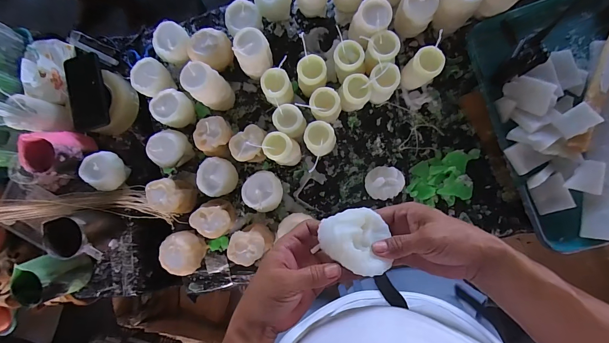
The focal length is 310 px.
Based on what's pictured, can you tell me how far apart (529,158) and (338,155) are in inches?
13.53

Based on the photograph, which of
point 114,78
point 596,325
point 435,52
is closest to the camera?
point 596,325

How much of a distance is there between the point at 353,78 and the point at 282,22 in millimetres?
243

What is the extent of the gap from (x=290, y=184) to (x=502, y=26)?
0.513 m

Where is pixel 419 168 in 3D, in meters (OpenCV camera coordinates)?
(0.229, -0.006, 0.623)

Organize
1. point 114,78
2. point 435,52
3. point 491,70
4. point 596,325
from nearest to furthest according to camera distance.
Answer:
point 596,325 → point 435,52 → point 491,70 → point 114,78

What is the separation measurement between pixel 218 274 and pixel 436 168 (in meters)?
0.495

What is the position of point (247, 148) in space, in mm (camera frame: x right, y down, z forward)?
(-105, -43, 583)

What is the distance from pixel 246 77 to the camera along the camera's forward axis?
2.227 ft

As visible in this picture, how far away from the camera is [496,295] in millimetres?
350

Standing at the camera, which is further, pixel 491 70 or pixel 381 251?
pixel 491 70

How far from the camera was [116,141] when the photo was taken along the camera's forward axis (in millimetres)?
703

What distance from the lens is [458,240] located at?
33.9cm

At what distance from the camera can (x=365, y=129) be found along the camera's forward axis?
0.650 metres

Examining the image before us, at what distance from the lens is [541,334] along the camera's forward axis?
0.330 meters

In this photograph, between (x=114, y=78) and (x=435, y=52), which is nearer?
(x=435, y=52)

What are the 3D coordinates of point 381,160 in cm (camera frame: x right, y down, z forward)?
(15.6, -2.3, 63.9)

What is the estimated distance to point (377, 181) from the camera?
22.90 inches

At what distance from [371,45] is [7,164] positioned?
768 millimetres

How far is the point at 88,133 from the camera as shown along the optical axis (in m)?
0.670

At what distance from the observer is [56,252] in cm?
59.2

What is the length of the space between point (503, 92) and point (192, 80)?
574 mm

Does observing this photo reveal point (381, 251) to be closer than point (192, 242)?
Yes
